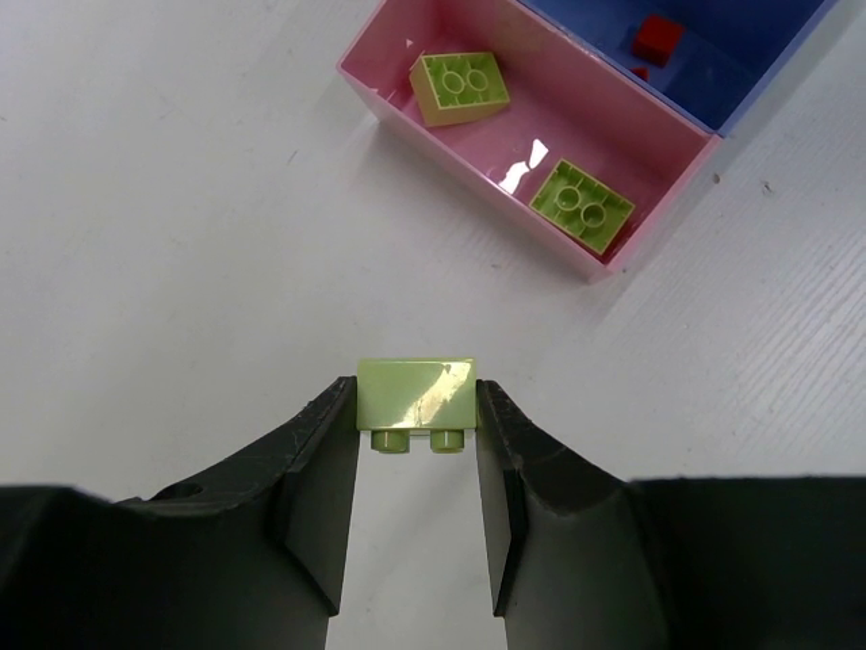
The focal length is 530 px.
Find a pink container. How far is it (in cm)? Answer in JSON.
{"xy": [578, 111], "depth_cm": 29.2}
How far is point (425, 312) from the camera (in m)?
0.32
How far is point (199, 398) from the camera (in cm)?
35.1
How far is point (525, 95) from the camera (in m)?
0.31
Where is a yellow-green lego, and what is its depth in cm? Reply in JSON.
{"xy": [458, 88], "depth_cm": 29.5}
